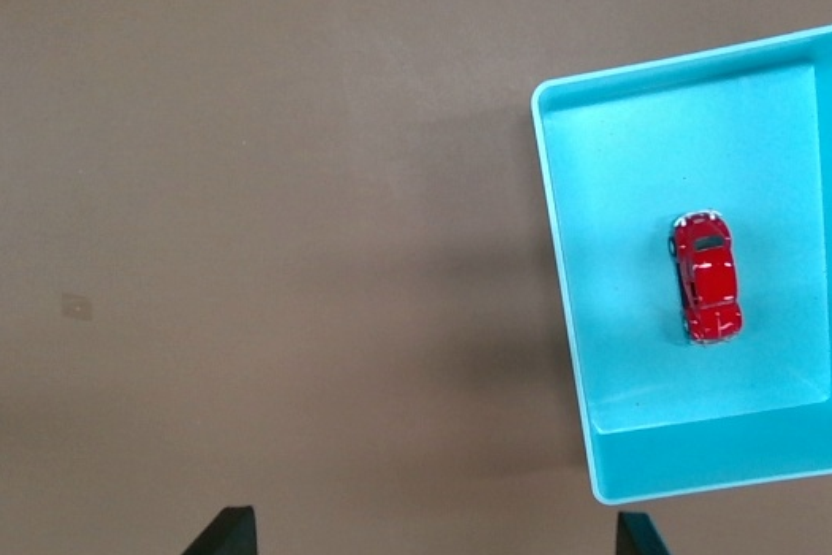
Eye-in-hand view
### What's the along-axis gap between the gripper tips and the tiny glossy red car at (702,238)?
34cm ahead.

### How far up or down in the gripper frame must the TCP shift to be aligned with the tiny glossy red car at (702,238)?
I'd say 7cm up.

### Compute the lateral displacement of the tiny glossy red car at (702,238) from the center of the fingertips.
I'd say 19cm to the right.

